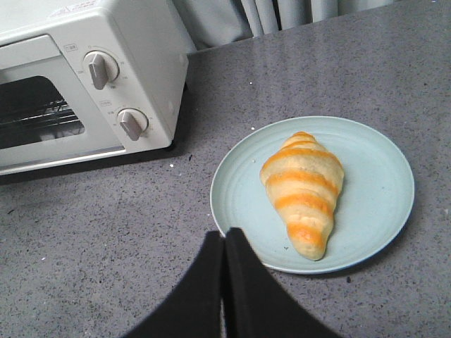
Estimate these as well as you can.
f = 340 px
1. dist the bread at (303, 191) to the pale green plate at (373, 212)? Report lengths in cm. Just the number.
7.3
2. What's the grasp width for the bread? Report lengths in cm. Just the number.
7.5
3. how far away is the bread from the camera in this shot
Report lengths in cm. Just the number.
32.1
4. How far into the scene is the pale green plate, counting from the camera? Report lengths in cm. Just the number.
33.1
